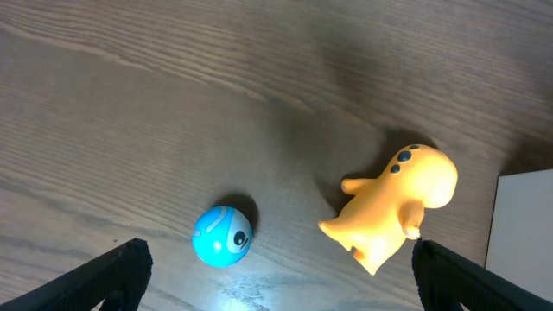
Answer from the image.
What's the actual width across the blue ball located at (223, 235)?
1: 2.3 inches
2: 10.2 inches
3: 6.2 inches
4: 3.7 inches
1: 2.3 inches
How far back from the lens is the blue ball located at (223, 235)?
1: 5.6 inches
2: 18.8 inches
3: 10.3 inches
4: 34.5 inches
3: 10.3 inches
Work out how far the yellow dinosaur toy located at (393, 206) is from the camera's viewpoint.
1: 22.0 inches
2: 4.6 inches
3: 2.1 inches
4: 10.1 inches
4: 10.1 inches
